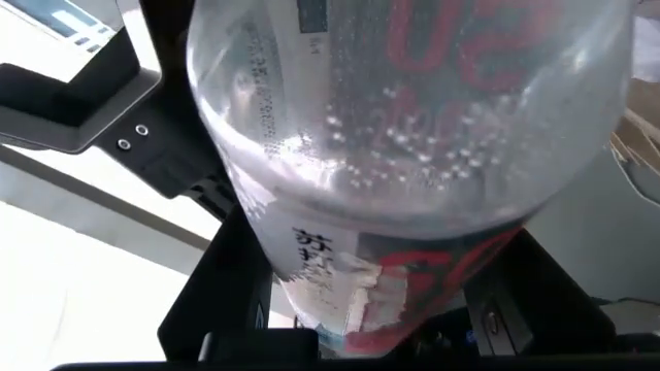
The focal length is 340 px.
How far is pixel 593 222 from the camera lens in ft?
3.793

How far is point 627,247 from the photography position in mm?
1034

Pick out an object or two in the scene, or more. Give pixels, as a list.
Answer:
- clear plastic bottle (414, 134)

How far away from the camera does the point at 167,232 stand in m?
1.227

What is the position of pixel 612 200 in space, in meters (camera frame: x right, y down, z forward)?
(0.956, 0.055, 1.130)

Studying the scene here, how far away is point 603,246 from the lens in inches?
43.20

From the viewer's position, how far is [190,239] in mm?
1266

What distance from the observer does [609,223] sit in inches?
43.45

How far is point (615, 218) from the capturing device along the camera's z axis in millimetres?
1095

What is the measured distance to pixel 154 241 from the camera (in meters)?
1.195
